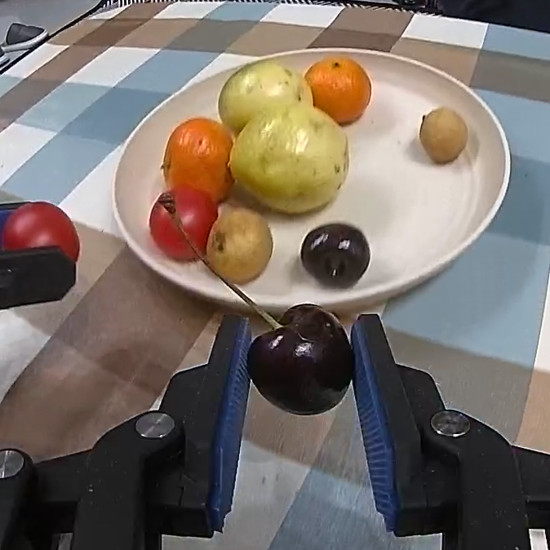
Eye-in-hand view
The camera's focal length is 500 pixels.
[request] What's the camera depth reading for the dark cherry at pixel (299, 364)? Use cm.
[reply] Maybe 11.4 centimetres.
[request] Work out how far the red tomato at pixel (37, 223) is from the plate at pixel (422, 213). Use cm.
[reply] Around 18.3 centimetres.
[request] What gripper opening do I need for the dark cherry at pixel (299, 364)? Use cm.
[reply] Just about 2.5 centimetres.
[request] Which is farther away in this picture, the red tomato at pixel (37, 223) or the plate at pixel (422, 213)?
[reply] The plate, I'd say.
